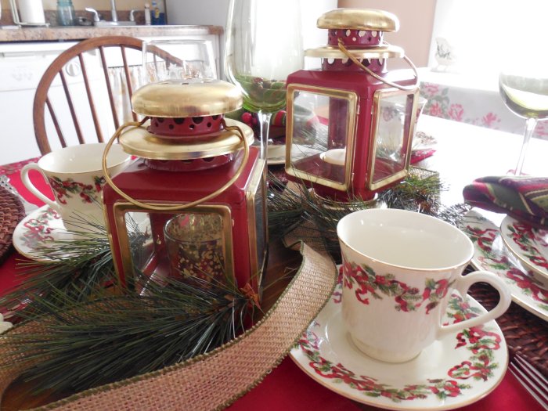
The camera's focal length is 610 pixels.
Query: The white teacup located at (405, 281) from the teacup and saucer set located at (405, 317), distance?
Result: about 3.0 cm
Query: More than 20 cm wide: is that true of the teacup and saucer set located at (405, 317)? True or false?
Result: false
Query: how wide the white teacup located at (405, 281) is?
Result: about 10.4 cm
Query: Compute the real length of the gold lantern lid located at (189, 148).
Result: about 8.7 cm
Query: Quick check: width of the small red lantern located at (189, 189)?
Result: about 11.1 cm
